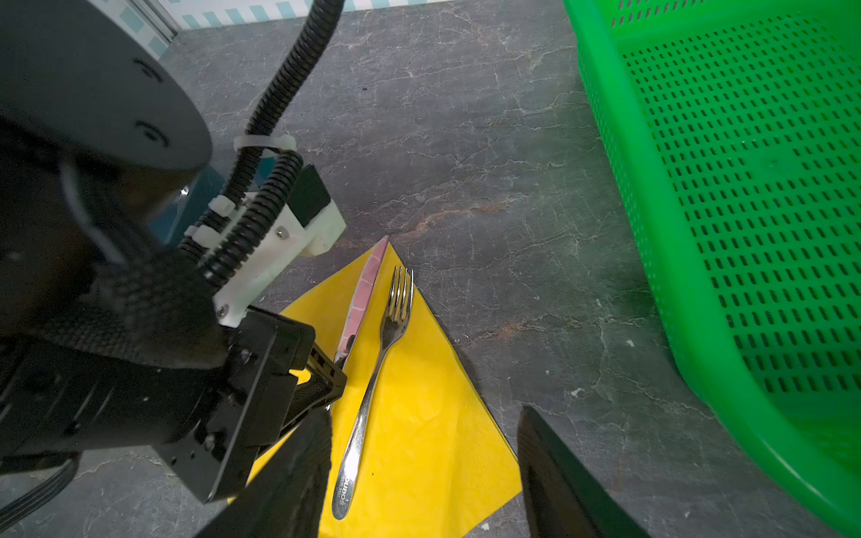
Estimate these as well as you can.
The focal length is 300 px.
The gripper backs away from the fork seen at (399,307) by moving to the right.
Moving the green basket seen at (722,84) over to the thin yellow paper napkin seen at (437,473) requires a horizontal shift in the frame to the left.
The fork seen at (399,307) is the target; the vertical direction the thin yellow paper napkin seen at (437,473) needs to travel in the image is up.
The vertical direction in the picture that takes the thin yellow paper napkin seen at (437,473) to the green basket seen at (722,84) is up.
